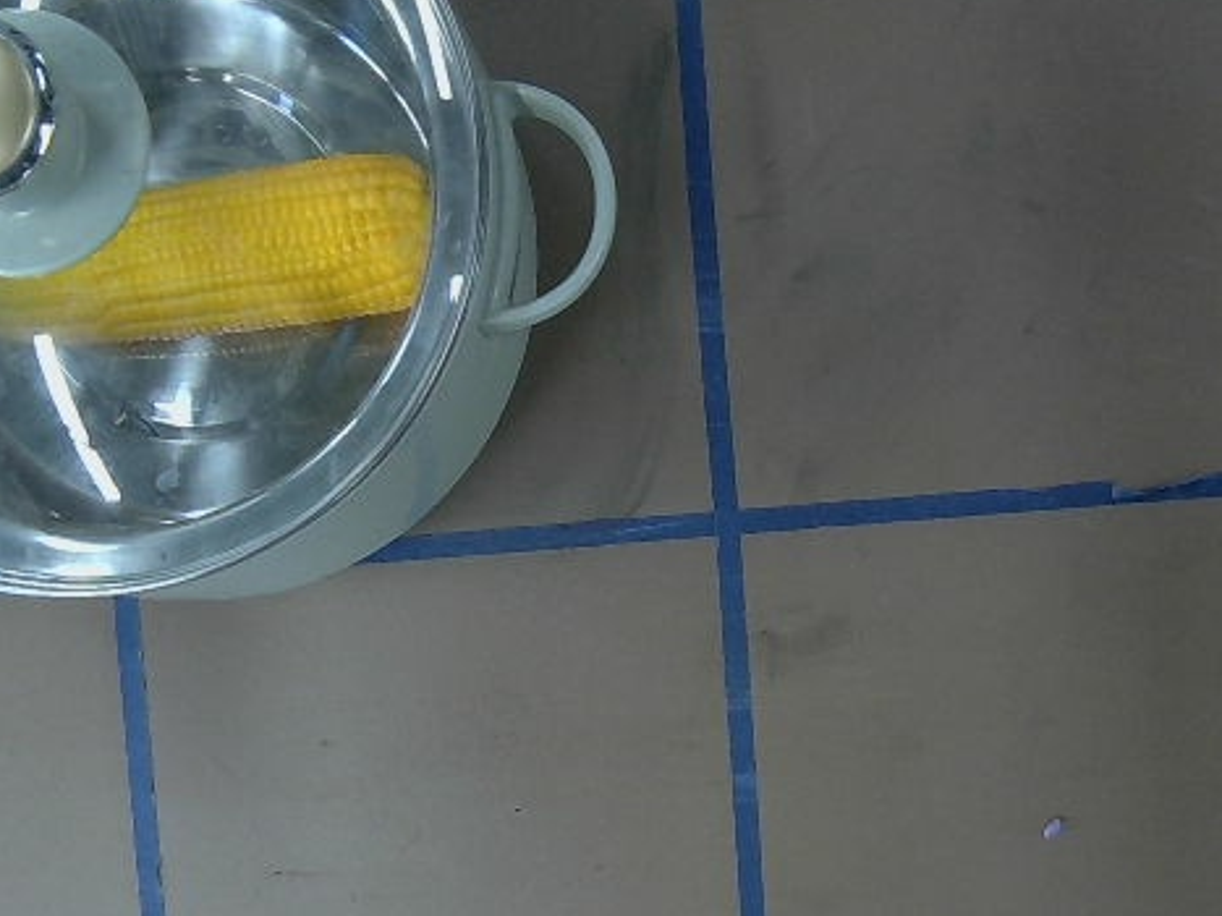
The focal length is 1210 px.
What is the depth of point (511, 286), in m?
0.371
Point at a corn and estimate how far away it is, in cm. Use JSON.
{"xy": [315, 242], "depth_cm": 38.7}
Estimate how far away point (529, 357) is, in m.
0.478
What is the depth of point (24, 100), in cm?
28.5
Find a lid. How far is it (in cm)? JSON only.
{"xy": [71, 372], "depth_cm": 40.5}
